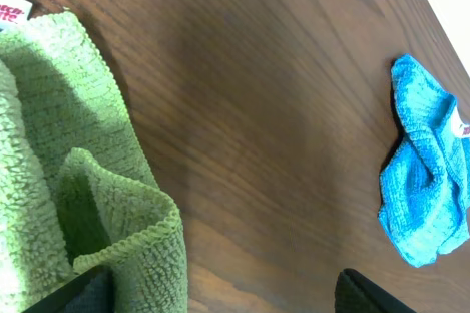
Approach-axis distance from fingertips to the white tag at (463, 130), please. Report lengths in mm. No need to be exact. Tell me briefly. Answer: 229 millimetres forward.
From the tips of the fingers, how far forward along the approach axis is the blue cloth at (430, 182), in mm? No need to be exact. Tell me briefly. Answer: 189 millimetres.
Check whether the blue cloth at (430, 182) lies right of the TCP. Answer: Yes
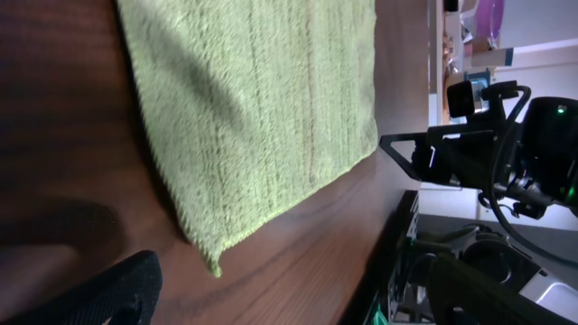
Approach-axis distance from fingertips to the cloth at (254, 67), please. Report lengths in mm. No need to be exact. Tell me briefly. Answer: 91 millimetres forward.
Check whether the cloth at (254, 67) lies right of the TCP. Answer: No
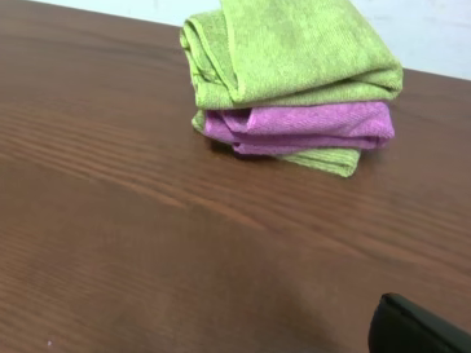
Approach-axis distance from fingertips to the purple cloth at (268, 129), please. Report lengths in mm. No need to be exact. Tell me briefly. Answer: 230 millimetres forward.
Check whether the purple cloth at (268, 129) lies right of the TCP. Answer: Yes
